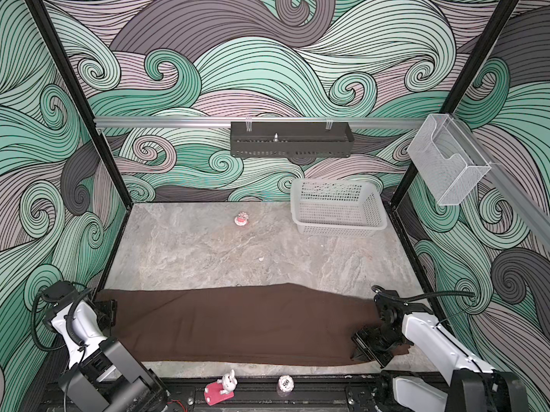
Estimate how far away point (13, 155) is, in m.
0.67
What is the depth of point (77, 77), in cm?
88.0
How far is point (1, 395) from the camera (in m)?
0.64
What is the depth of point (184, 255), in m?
1.07
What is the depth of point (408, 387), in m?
0.60
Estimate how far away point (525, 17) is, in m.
0.70
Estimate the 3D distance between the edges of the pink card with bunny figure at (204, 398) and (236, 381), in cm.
12.5
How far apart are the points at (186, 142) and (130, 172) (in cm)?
29.9
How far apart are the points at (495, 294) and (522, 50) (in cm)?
64.4
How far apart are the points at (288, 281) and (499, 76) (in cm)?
85.2
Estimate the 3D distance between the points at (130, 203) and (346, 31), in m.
1.04
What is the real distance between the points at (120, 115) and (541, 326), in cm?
133.8
